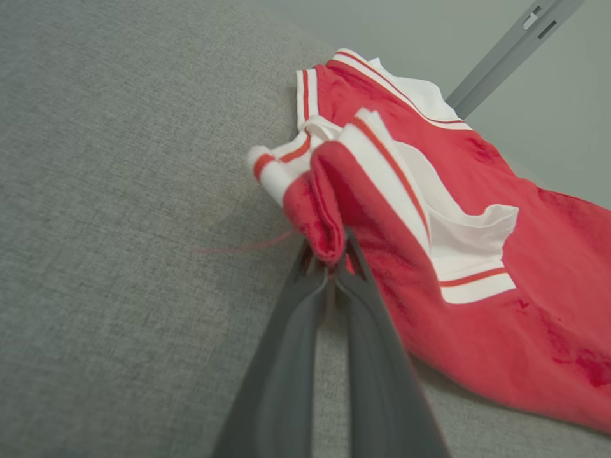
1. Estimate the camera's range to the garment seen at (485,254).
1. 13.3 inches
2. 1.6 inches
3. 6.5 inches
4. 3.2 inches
3. 6.5 inches
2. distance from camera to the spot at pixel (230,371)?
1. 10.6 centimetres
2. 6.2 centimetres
1. 10.6 centimetres
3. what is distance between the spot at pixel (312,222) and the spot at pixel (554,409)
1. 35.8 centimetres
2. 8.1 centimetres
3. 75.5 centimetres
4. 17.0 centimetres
4. 17.0 centimetres
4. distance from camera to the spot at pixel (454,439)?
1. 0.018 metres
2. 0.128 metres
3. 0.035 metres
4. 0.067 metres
2. 0.128 metres
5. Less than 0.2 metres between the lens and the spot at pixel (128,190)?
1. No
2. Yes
2. Yes
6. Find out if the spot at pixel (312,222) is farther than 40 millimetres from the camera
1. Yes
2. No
1. Yes
